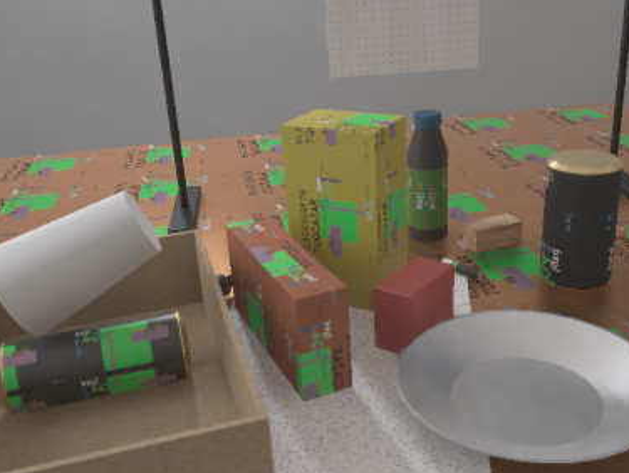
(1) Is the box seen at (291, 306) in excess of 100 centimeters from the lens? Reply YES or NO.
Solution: NO
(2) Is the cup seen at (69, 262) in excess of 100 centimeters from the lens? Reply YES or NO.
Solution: NO
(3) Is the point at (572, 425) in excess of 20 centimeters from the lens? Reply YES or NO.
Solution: YES
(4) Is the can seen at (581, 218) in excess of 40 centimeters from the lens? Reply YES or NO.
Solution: YES
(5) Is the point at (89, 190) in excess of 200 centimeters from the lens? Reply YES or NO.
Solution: NO
